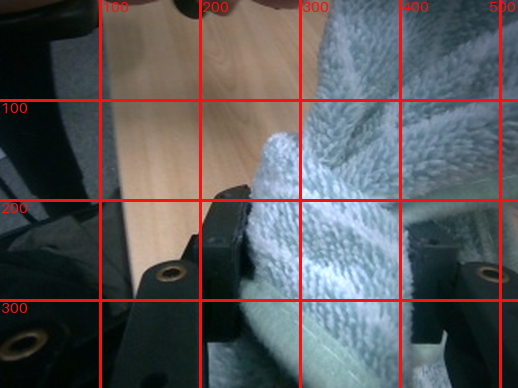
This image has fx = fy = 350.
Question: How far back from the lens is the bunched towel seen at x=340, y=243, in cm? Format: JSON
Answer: {"value_cm": 7.0}

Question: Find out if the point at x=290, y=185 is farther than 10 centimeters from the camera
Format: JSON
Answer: {"value": false}

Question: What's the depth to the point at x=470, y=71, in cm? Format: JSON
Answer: {"value_cm": 6.5}

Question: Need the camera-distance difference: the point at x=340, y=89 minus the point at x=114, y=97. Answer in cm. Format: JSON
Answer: {"value_cm": -22.6}

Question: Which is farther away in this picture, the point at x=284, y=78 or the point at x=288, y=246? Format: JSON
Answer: {"value": "point at x=284, y=78"}

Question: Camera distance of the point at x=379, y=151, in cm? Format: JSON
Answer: {"value_cm": 7.3}

